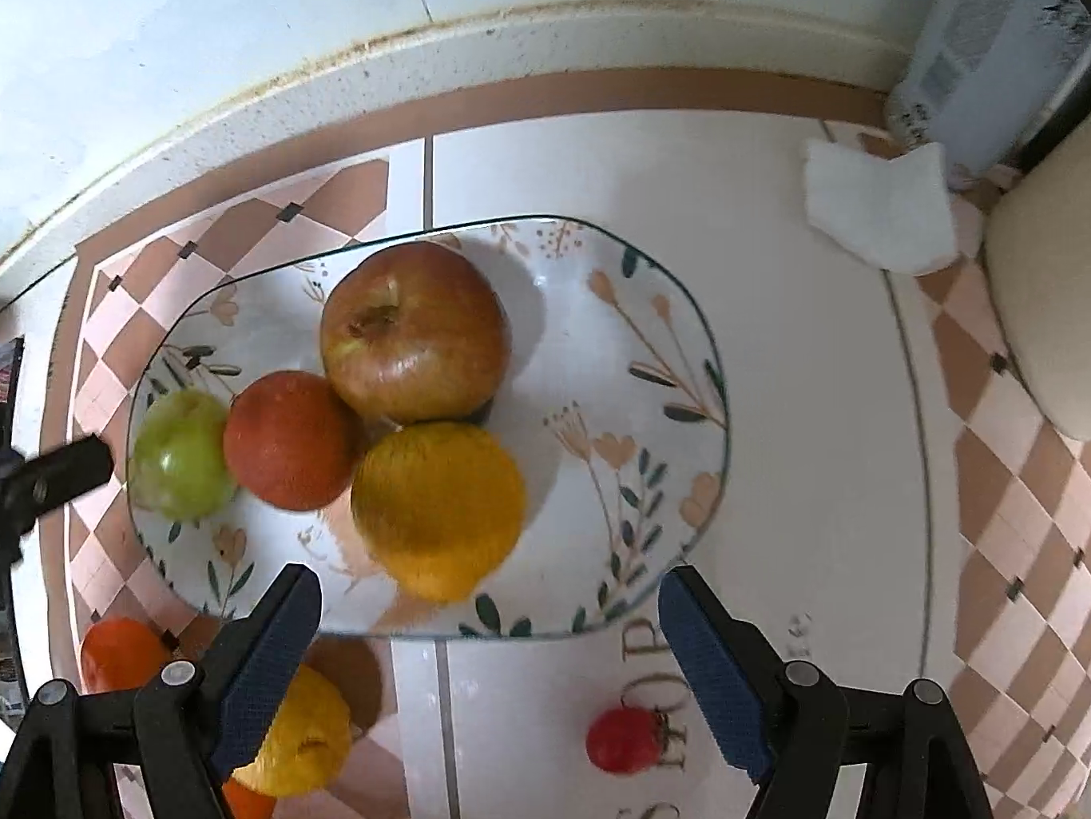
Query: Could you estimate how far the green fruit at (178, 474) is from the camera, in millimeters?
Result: 173 mm
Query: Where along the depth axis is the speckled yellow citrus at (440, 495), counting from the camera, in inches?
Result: 5.5 in
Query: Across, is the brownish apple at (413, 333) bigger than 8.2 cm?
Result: No
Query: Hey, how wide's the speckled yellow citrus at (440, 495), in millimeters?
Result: 52 mm
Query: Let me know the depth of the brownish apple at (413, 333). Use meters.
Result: 0.145 m
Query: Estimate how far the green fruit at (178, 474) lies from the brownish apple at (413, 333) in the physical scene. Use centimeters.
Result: 11.7 cm
